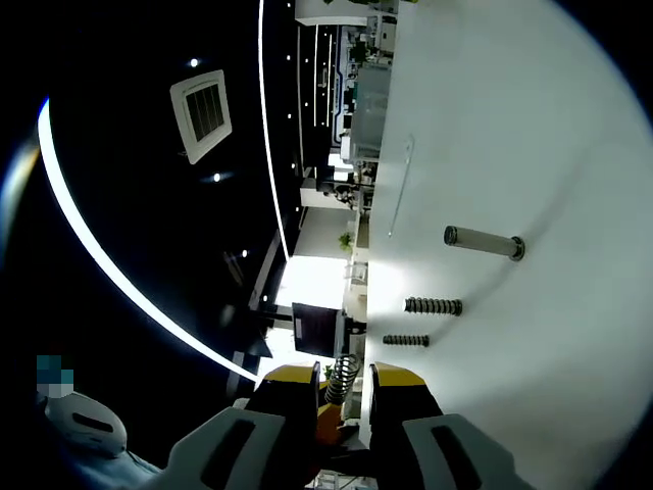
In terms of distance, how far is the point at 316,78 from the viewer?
426.4 cm

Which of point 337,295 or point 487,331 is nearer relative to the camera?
point 487,331

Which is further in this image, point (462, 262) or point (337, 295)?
point (337, 295)

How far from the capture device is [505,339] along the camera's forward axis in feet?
0.35

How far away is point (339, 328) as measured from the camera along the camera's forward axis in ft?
3.36

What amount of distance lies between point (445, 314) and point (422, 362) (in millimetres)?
84

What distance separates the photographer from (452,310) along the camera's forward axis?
181 millimetres

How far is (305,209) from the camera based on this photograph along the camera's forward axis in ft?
19.02

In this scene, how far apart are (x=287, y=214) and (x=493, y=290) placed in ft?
17.57

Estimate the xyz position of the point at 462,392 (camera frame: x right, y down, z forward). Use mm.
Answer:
(110, 116, 140)

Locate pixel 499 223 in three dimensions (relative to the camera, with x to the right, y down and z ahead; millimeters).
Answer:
(125, -29, 131)

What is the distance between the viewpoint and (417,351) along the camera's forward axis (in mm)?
275

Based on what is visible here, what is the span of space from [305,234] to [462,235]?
5.55 meters

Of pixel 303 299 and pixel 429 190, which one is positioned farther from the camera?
pixel 303 299

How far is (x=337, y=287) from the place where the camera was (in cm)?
497.6

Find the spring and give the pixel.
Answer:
(345,375)

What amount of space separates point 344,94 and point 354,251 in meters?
4.28

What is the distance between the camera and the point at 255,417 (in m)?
0.06
